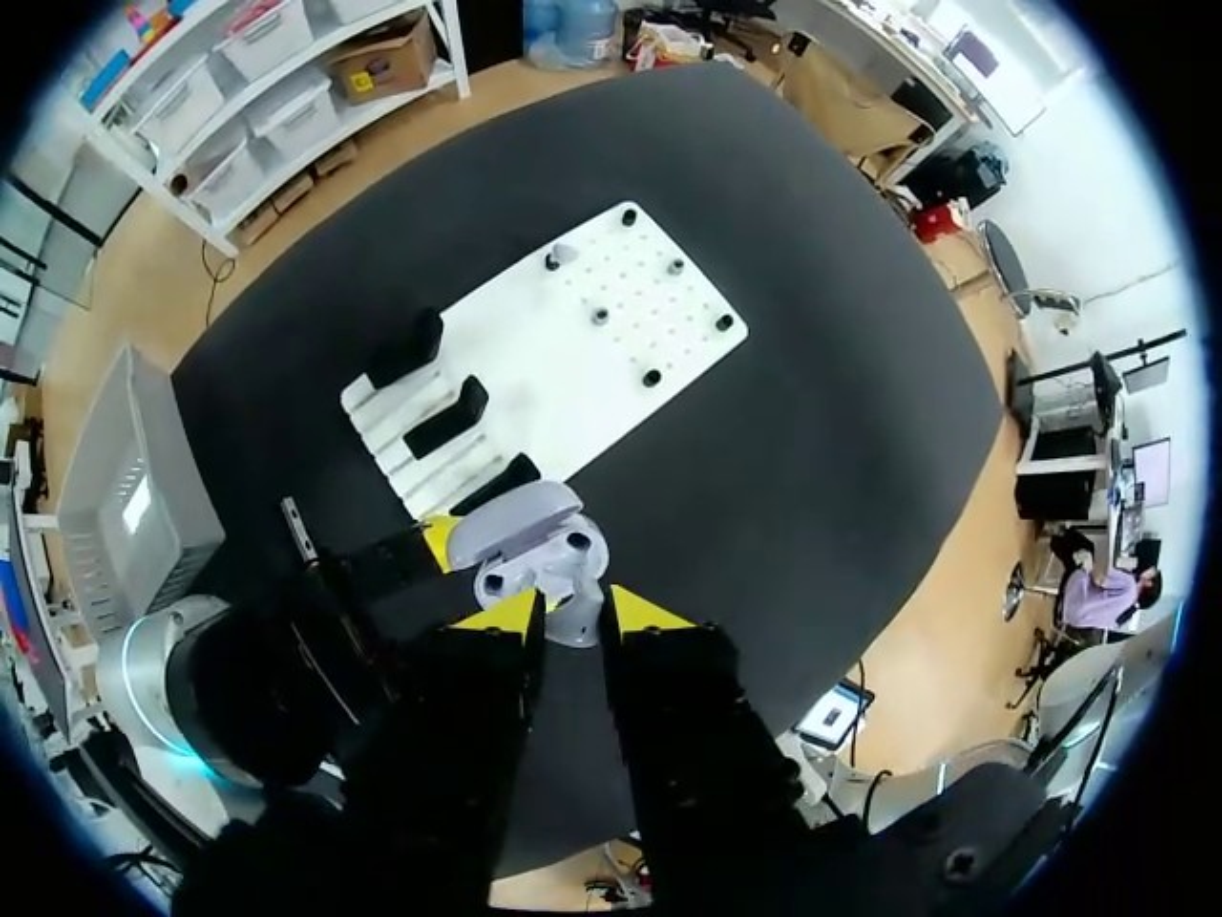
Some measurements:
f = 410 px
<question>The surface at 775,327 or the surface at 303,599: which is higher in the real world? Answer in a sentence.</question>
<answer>Of the surface at 775,327 and the surface at 303,599, the surface at 303,599 is higher.</answer>
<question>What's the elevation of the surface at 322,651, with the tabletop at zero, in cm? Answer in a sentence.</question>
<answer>Relative to the tabletop, the height of the surface at 322,651 is 15.0 centimetres.</answer>
